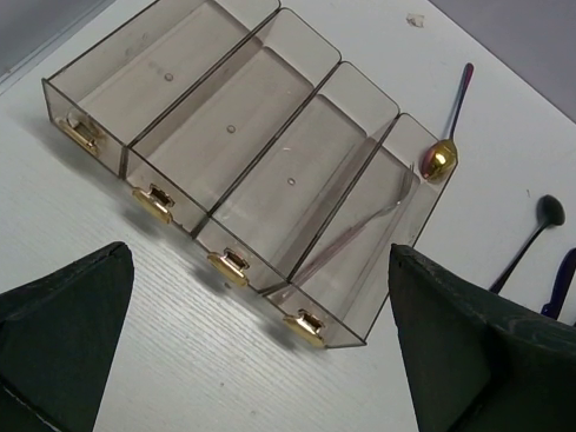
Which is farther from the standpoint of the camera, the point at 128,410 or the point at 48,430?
the point at 128,410

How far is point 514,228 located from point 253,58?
363 mm

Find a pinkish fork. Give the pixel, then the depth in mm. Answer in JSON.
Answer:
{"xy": [345, 237], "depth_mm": 463}

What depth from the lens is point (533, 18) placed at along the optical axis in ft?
1.92

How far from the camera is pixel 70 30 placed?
0.42m

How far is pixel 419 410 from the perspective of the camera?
0.12 meters

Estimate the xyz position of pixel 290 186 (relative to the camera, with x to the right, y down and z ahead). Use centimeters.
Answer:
(0.2, -2.9, 45.7)

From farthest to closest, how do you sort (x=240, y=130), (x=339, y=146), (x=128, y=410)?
(x=339, y=146) → (x=240, y=130) → (x=128, y=410)

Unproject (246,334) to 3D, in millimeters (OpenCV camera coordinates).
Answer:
(-35, 101, 397)

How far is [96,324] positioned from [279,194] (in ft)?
1.10

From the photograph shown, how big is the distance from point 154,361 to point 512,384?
1.101 feet

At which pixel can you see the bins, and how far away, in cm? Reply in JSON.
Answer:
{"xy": [262, 140], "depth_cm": 46.0}

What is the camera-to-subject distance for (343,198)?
0.47 metres

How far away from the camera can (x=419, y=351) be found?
0.12 metres

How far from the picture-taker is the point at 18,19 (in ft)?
1.27

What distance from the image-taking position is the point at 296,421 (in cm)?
39.1

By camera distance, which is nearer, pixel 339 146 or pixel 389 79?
pixel 339 146

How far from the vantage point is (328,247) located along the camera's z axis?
452 millimetres

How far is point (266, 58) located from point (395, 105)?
146 millimetres
